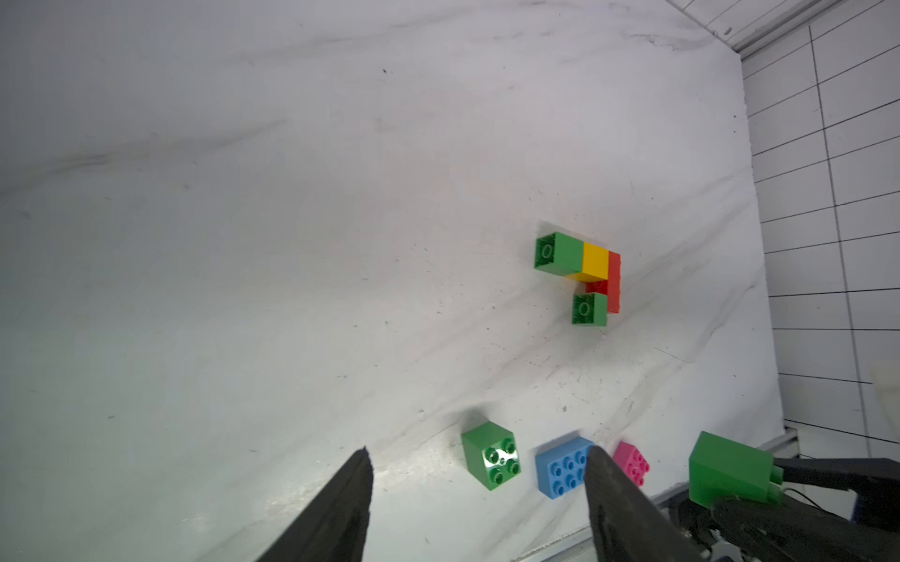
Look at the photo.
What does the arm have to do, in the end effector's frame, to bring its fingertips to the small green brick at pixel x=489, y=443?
In the end effector's own frame, reaching the small green brick at pixel x=489, y=443 takes a move of 1.9 centimetres right, 13.5 centimetres down and 11.0 centimetres forward.
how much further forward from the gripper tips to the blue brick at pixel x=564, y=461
The gripper's remaining advance to be level with the blue brick at pixel x=564, y=461 is 13.9 centimetres.
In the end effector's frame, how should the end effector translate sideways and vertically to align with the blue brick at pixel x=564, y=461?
The sideways and vertical offset from the gripper's axis to the blue brick at pixel x=564, y=461 is 9.6 centimetres right and 19.6 centimetres down.
